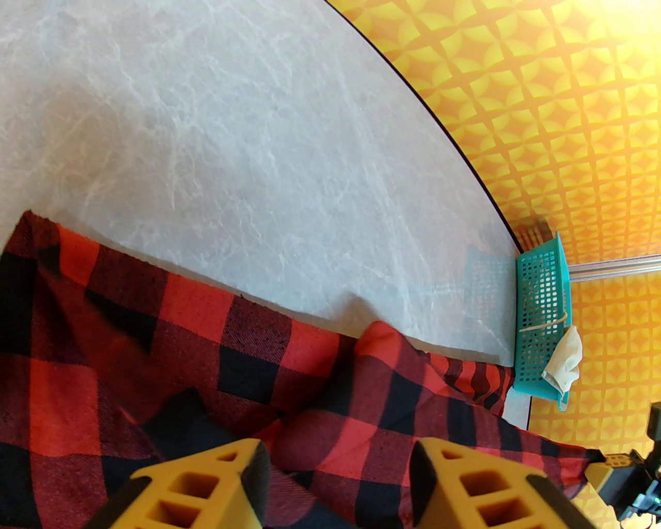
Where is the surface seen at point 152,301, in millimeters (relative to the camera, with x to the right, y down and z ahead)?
(-77, 11, 135)

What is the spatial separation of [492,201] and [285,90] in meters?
0.481

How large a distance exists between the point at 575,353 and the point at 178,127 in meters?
0.617

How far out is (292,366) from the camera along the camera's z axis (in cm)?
18.7

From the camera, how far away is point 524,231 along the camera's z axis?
66.4 centimetres

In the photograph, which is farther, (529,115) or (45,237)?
(529,115)

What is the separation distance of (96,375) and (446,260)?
0.359 meters

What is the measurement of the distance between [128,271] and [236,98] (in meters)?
0.126

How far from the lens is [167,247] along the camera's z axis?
0.152 metres

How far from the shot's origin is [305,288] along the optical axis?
0.216m

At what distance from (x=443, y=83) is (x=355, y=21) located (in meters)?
0.142

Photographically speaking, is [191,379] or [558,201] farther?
[558,201]

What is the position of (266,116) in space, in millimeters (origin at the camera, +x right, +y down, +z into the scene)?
(-41, -102, 204)

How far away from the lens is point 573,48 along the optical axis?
0.814 feet

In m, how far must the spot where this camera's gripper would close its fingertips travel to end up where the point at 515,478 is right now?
0.058

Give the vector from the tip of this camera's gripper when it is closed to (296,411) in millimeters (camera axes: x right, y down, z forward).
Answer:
(-14, 33, 98)

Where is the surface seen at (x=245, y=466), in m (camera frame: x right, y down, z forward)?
(-0.020, 0.045, 0.070)

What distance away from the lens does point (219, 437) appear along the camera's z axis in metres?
0.137

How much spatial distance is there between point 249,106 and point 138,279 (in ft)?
0.422

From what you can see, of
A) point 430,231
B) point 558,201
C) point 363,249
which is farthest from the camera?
point 558,201

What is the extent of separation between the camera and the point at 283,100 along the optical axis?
21.6 cm

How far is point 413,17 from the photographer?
287mm

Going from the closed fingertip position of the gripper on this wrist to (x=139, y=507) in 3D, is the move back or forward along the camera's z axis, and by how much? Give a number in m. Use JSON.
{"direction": "back", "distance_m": 0.044}

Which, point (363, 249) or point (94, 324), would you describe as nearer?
point (94, 324)

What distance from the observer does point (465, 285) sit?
1.367 feet

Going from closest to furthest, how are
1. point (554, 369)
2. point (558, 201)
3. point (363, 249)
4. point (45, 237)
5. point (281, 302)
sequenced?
point (45, 237), point (281, 302), point (363, 249), point (554, 369), point (558, 201)

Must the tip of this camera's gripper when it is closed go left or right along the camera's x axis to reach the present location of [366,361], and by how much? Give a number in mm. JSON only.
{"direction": "right", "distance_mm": 28}
